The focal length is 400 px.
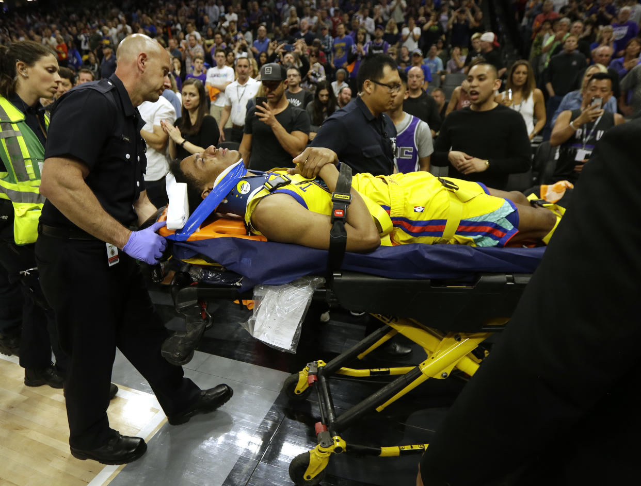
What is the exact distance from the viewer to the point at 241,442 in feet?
7.35

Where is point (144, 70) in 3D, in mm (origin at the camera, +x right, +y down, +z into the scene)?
(-844, -825, 1930)

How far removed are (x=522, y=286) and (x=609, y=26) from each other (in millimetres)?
7288

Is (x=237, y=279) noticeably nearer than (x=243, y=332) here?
Yes

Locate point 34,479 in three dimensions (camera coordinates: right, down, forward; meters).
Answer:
(-1.45, 1.20, 2.04)

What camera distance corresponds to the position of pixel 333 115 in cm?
273

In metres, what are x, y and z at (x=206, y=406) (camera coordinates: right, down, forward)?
(-0.68, 0.98, 2.40)

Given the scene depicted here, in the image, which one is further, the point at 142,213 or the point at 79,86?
the point at 142,213

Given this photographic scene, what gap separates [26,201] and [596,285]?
9.40 feet

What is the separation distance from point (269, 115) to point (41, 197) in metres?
1.90

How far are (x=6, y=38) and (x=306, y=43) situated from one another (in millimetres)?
11911

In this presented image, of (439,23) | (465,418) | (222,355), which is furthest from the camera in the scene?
(439,23)

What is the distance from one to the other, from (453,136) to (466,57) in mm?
5979

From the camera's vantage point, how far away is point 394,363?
296 centimetres

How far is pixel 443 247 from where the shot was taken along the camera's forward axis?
1.86 meters

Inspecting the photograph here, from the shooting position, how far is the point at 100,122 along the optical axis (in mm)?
1747

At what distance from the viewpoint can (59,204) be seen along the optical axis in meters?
1.69

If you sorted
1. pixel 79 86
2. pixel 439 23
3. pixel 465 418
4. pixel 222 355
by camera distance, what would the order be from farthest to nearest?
1. pixel 439 23
2. pixel 222 355
3. pixel 79 86
4. pixel 465 418

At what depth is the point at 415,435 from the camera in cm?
231

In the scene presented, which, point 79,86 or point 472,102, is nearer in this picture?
point 79,86

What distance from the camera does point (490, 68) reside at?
10.3ft

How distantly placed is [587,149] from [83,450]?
4094 mm

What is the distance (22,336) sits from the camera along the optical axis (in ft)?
8.81
